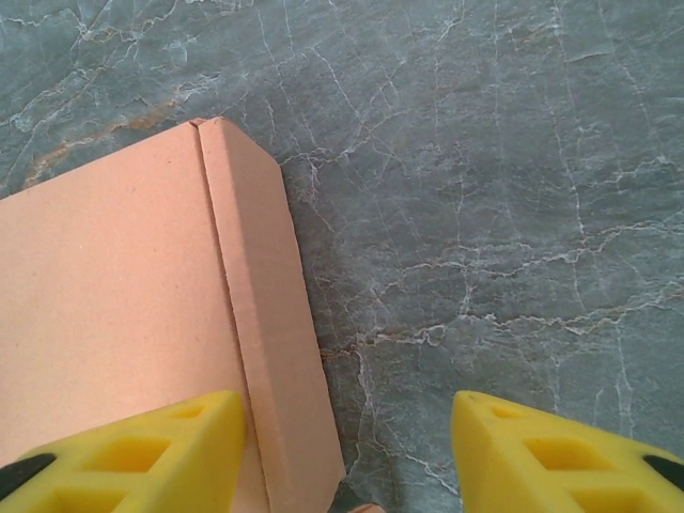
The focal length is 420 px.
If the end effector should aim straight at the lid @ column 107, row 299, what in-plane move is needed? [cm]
left: 6.1, up: 1.6
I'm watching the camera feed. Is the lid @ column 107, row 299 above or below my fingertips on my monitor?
above
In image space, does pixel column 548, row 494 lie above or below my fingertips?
below
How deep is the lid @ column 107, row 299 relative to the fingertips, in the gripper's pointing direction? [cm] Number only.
2.1
